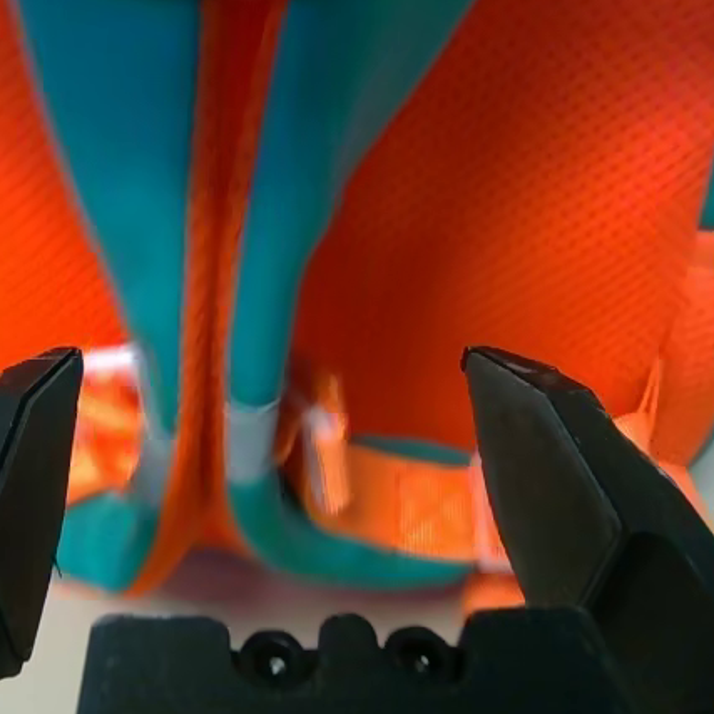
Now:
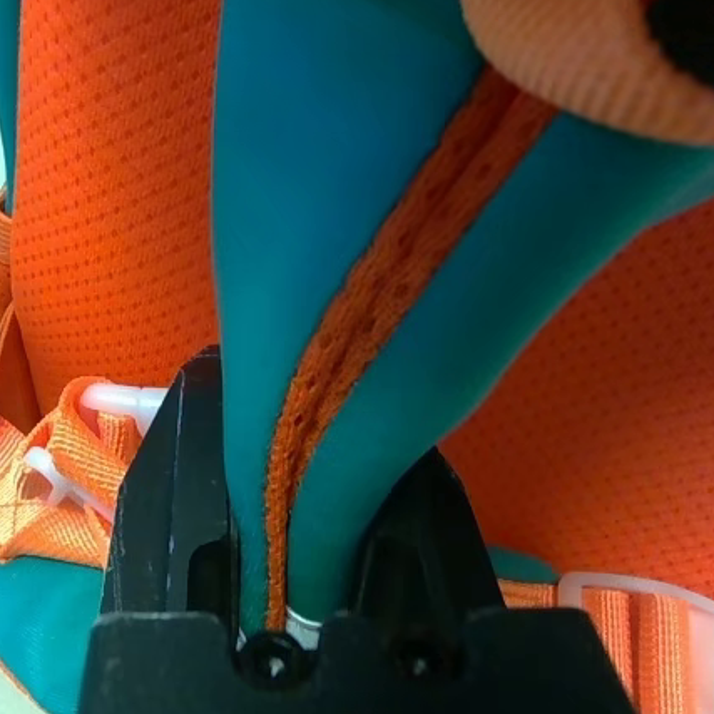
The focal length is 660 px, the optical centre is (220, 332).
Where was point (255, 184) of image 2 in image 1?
moved
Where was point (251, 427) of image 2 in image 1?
moved
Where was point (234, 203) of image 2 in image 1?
moved
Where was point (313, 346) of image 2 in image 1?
moved
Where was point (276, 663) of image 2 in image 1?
on the gripper
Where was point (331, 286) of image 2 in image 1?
moved
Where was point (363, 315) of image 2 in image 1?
moved
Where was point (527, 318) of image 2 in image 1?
on the gripper
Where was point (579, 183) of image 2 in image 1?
on the gripper
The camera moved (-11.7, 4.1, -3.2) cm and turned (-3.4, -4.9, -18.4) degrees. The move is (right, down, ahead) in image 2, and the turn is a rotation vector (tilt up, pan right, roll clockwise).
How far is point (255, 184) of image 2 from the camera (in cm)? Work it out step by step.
Match in image 1: it moved, so can't triangulate
Depth ≈ 6.8 cm
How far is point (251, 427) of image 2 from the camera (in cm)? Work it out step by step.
Match in image 1: it moved, so can't triangulate
Depth ≈ 7.8 cm
